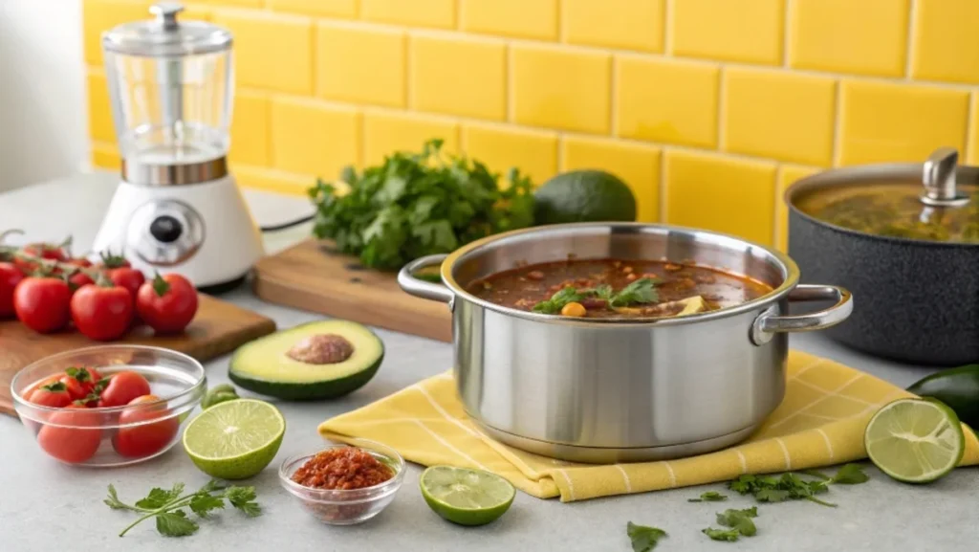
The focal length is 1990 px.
Input: Work out how long the halved avocado located at (311, 375) is. Measure in centimetres. No need to be exact.
Output: 11 cm
Input: The cilantro bunch and the glass bowl located at (112, 422): which one is nearer to the camera?
Output: the glass bowl
Input: Roughly how long would you say the parsley sprig located at (180, 501) is? Measure in centimetres. No need to be exact.
Output: 9 cm
Input: Distance, the glass bowl located at (112, 422) to the halved avocado located at (311, 375)? Measure in centimetres. No need to be exact.
Output: 15 cm
Input: How far does the glass bowl located at (112, 422) extend at its longest? Measure in centimetres. No need to be exact.
Output: 12 cm
